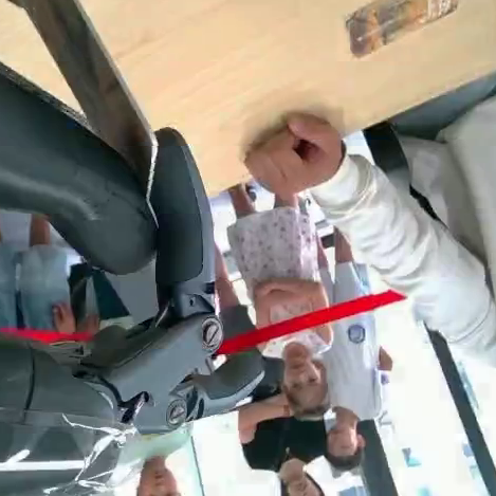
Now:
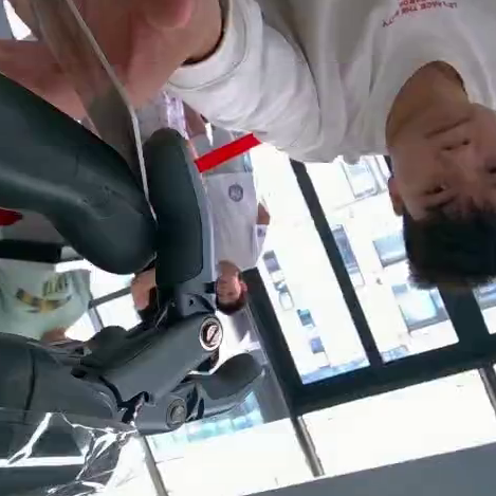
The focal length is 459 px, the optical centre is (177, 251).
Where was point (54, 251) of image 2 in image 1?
hidden
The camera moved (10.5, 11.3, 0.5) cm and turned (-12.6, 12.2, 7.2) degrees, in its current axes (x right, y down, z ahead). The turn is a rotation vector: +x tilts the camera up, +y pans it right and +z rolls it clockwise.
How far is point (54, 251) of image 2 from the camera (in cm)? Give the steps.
In image 1: hidden, so can't triangulate
Depth by eye ≈ 119.6 cm
